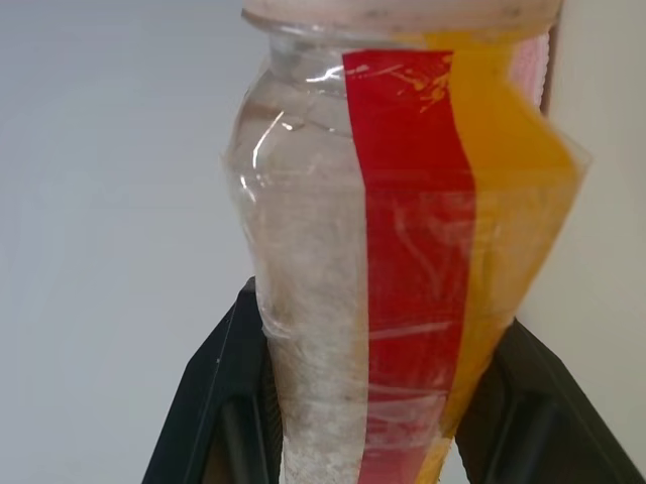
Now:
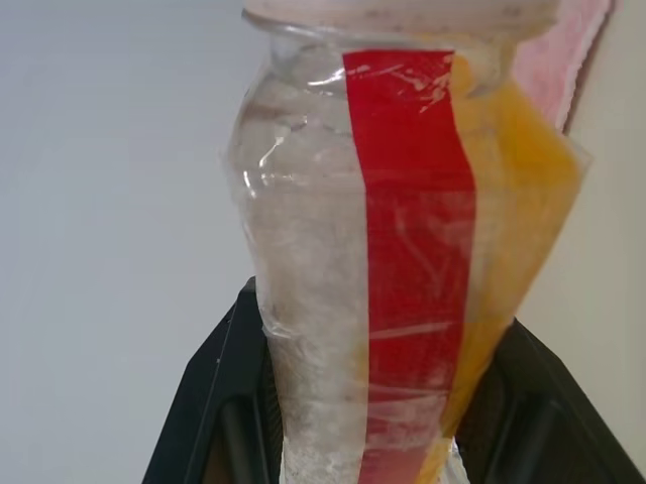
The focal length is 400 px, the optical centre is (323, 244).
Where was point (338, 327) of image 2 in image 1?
moved
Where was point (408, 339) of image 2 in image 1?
on the gripper
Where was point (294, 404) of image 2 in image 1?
on the gripper
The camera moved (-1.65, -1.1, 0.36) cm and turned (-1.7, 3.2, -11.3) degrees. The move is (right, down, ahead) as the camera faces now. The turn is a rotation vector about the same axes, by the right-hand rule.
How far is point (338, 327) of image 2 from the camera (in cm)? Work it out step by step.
Same point in image 1: it moved, so can't triangulate
Estimated depth ≈ 6.2 cm
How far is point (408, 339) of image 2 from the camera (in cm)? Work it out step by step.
Same point in image 1: it moves with the camera, so can't triangulate
Estimated depth ≈ 6.1 cm
